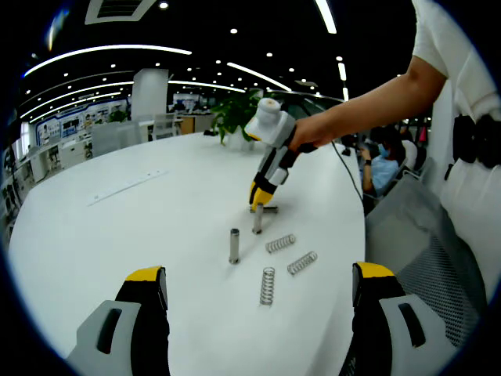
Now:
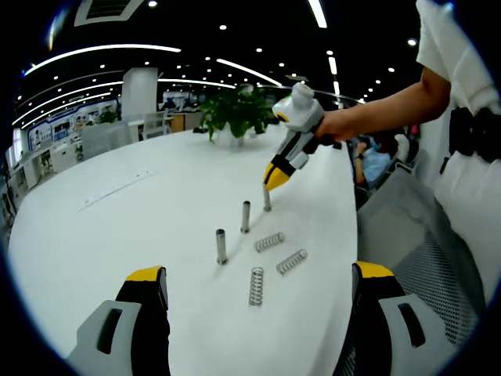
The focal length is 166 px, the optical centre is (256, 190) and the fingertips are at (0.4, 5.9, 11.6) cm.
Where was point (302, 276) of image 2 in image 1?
[311, 278]
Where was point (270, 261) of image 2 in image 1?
[281, 262]
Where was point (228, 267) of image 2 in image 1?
[240, 267]
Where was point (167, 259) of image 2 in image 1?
[173, 259]
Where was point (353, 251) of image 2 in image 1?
[361, 255]
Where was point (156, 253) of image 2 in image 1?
[164, 252]
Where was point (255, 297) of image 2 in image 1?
[266, 297]
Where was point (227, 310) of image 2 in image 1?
[237, 309]
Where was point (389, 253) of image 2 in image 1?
[396, 257]
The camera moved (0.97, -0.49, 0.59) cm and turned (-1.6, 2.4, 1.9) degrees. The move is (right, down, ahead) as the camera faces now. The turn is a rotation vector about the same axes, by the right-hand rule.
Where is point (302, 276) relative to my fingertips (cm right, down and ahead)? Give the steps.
Same point in image 1: (311, 278)
Lens distortion: too large to triangulate
Estimated depth: about 21.2 cm
Right of the camera: about 6.7 cm
Down from the camera: about 12.5 cm
Offset = (right, down, depth) - fingertips = (6.7, 12.5, 21.2) - (0.4, 5.9, 11.6) = (6.3, 6.6, 9.6) cm
Would closing now pinch that exact spot? no
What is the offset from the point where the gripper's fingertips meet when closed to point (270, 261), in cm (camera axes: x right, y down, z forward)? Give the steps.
Same point in image 1: (281, 262)
Lens distortion: small
Corrected for the turn = (281, 262) rotated by (1.6, -2.4, -1.9) degrees = (276, 255)
Parallax in x = 276 - 270 = 6 px, too small to triangulate
Estimated depth: about 23.6 cm
Right of the camera: about 2.1 cm
Down from the camera: about 10.7 cm
Offset = (right, down, depth) - fingertips = (2.1, 10.7, 23.6) - (0.4, 5.9, 11.6) = (1.7, 4.8, 12.0) cm
Would closing now pinch that exact spot? no
